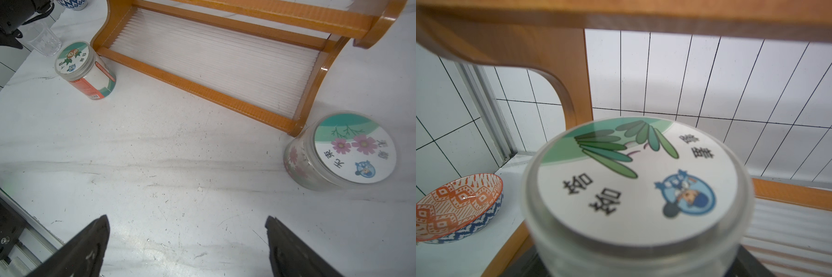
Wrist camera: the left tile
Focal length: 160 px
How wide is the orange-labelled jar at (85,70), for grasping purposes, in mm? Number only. 80
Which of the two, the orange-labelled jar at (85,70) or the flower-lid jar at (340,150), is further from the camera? orange-labelled jar
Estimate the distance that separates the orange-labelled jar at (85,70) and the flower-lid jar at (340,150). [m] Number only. 0.420
